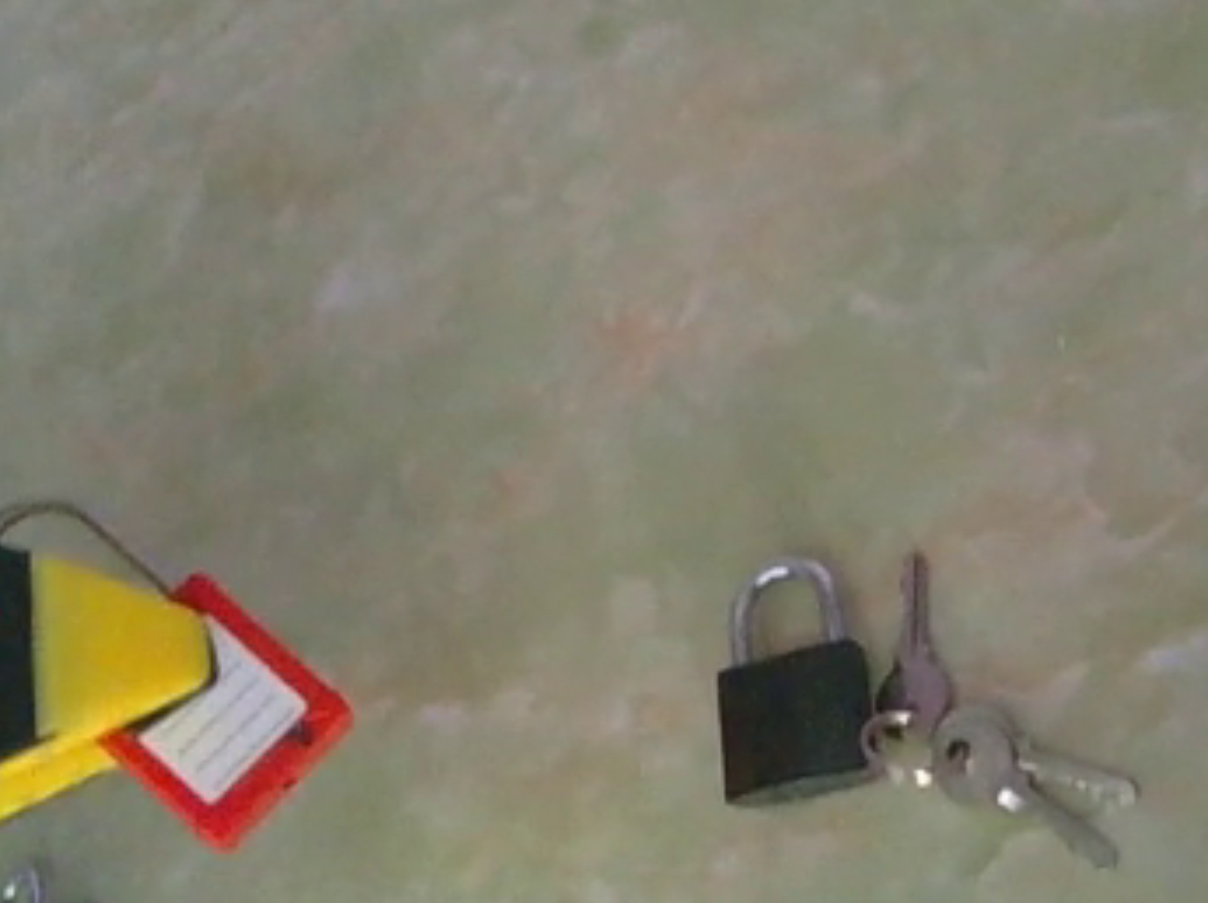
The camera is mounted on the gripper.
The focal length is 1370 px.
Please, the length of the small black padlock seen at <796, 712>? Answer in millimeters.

52 millimeters

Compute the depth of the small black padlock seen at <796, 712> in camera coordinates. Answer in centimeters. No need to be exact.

27 centimeters

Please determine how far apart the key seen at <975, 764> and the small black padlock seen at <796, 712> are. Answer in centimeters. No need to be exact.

4 centimeters

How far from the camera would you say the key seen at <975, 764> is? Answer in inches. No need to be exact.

10 inches

